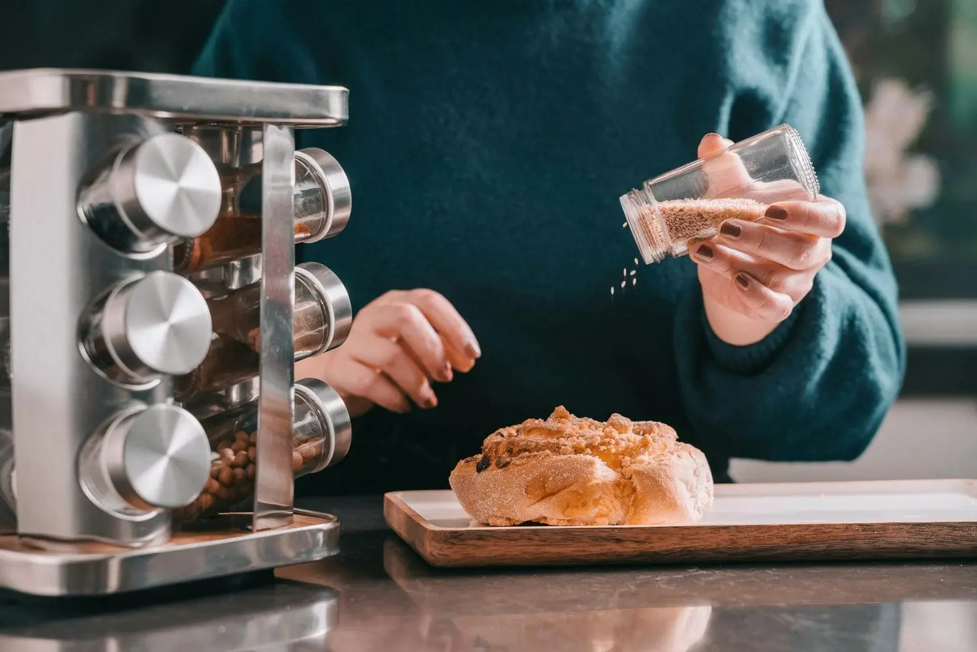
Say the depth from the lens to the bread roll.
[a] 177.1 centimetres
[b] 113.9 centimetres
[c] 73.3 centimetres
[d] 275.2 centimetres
[c]

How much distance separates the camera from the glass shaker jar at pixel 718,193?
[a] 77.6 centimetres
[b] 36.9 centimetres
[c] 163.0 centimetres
[a]

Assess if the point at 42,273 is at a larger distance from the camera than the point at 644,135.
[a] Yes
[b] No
[b]

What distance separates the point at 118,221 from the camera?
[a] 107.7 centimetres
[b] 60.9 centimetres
[b]

